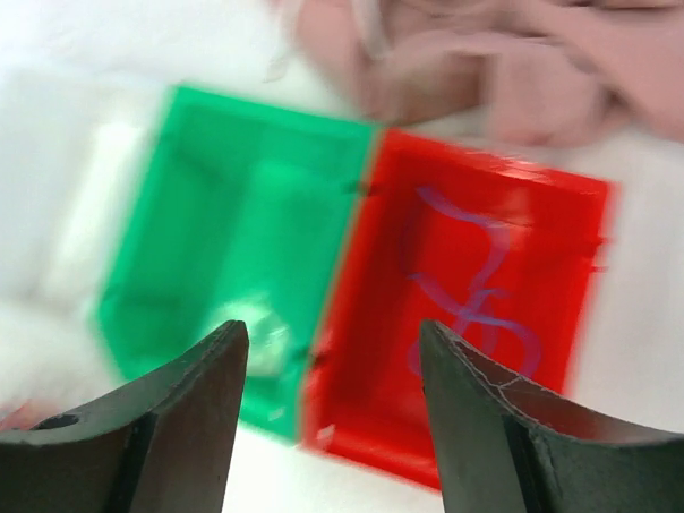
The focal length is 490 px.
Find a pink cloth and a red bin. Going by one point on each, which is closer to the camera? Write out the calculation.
Pink cloth: at (575, 67), depth ~ 26.4 cm
Red bin: at (476, 238), depth ~ 31.2 cm
Comparison: 26.4 < 31.2
Closer to the camera: pink cloth
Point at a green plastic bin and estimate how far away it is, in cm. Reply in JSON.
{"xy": [232, 242], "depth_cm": 33.8}
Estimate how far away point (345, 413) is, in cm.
29.1
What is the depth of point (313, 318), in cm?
24.5
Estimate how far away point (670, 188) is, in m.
0.302
